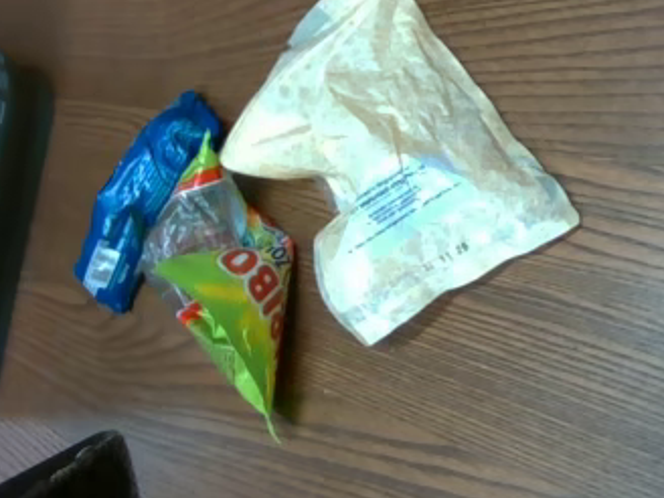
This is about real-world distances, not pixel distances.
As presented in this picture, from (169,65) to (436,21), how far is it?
0.250m

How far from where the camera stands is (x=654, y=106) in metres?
0.291

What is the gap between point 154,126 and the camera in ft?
1.588

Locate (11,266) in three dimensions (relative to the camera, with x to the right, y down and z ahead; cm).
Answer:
(-28.7, 1.5, 65.5)

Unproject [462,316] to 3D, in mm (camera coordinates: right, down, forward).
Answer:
(72, 37, 353)

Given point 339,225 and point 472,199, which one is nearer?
point 472,199

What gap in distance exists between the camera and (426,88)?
0.350 metres

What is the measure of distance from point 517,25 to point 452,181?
0.329 ft

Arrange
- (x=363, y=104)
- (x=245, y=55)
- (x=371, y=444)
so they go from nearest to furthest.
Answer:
(x=363, y=104) → (x=371, y=444) → (x=245, y=55)

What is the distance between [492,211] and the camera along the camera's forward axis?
0.319 metres

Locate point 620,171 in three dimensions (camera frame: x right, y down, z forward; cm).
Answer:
(14.0, -3.8, 30.0)

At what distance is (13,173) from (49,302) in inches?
4.68

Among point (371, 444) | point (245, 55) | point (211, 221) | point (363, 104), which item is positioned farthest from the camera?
point (245, 55)

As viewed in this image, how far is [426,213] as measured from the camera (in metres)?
0.329

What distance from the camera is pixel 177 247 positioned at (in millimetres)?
426

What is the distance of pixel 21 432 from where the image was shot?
64.2cm

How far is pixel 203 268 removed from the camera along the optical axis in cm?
39.4

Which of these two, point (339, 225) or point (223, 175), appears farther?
point (223, 175)

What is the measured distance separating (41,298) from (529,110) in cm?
48.5

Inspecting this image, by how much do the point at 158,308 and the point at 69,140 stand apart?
0.202 metres

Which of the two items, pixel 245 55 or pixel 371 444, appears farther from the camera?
pixel 245 55

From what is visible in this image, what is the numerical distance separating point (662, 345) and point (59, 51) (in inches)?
23.37

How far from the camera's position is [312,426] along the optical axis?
0.418 meters
